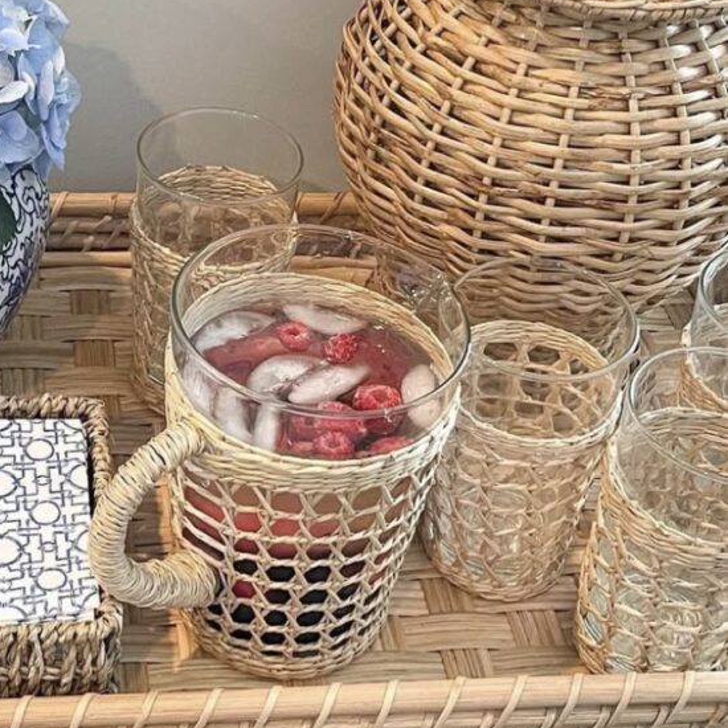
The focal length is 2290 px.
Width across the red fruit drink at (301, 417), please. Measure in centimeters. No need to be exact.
10 centimeters

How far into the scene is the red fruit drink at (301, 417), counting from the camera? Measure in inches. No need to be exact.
38 inches

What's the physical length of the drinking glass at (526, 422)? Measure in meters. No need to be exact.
0.16 meters

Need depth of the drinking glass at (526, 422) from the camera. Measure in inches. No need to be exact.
42 inches

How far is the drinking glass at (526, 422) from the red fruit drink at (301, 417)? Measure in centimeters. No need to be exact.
16 centimeters

